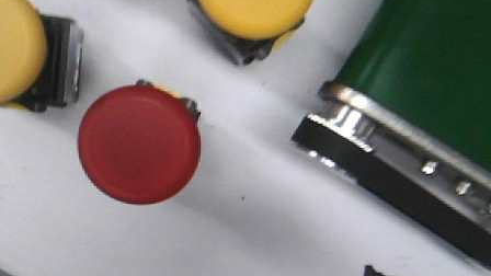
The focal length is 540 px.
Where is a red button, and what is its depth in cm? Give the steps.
Location: (138, 133)
Endpoints: (78, 144), (200, 144)
Size in the image = 200 - 78 = 122 px
Actual size: about 3.8 cm
Distance = focal length * actual size / size in the image = 540 * 3.8 / 122 = 16.8 cm
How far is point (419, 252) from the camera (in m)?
0.254
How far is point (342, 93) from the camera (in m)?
0.176
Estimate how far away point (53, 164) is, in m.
0.241
